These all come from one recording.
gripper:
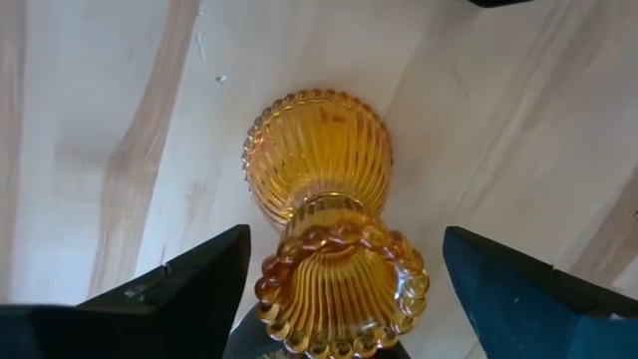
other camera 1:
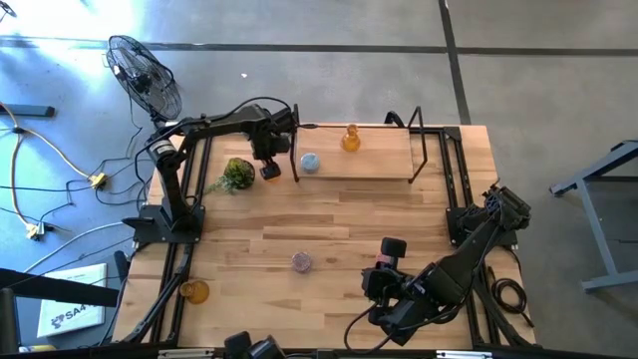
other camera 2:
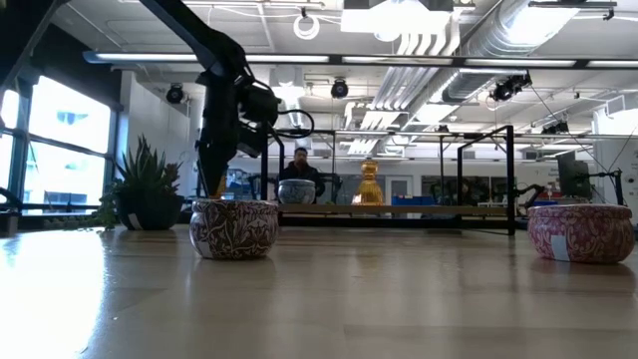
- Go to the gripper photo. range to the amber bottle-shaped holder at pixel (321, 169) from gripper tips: 2.8 centimetres
